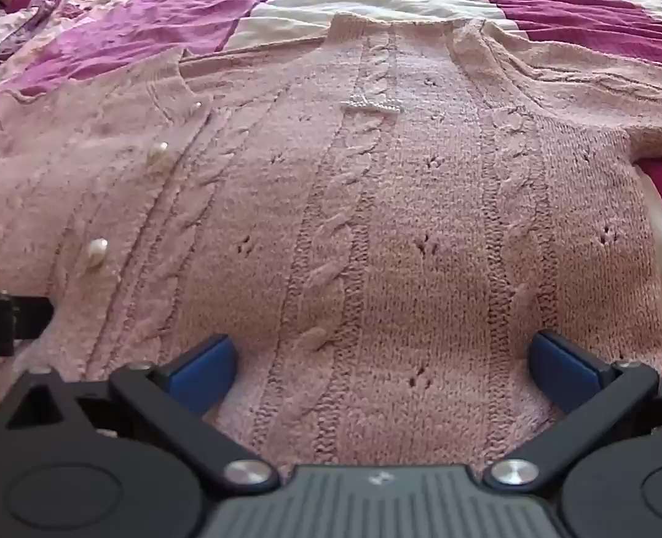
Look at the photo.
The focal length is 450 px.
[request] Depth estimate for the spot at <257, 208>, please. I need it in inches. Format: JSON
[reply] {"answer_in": 7.3}
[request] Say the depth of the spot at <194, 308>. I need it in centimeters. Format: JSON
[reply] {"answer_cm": 16.0}
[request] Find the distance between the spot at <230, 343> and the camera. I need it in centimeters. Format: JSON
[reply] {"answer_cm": 13.7}
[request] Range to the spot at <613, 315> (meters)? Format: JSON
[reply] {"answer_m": 0.127}
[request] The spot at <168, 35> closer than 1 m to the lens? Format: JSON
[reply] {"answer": true}
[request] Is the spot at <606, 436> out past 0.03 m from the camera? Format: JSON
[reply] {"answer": true}
